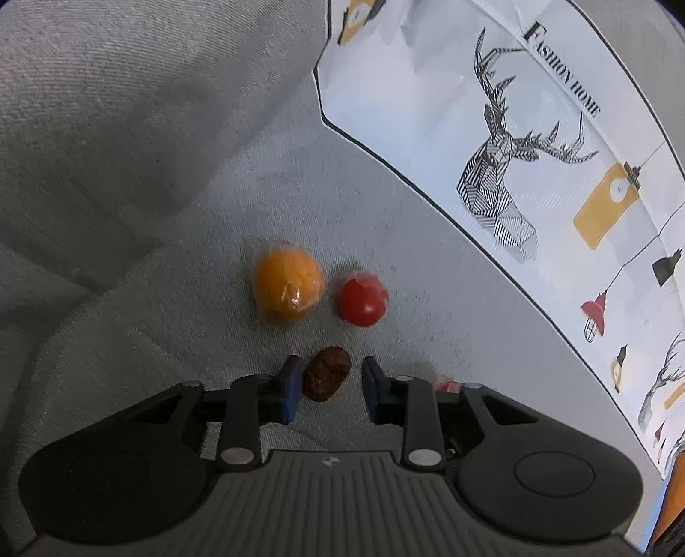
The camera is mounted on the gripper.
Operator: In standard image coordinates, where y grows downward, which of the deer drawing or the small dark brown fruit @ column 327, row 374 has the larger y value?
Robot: the small dark brown fruit
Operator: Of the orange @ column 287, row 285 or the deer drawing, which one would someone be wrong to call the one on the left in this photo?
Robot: the deer drawing
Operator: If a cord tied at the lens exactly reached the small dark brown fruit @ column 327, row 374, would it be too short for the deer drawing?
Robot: yes
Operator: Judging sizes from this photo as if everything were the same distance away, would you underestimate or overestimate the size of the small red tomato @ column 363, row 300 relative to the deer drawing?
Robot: overestimate
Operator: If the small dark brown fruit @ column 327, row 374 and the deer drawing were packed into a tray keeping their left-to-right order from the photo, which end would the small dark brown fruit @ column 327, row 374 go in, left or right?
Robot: left
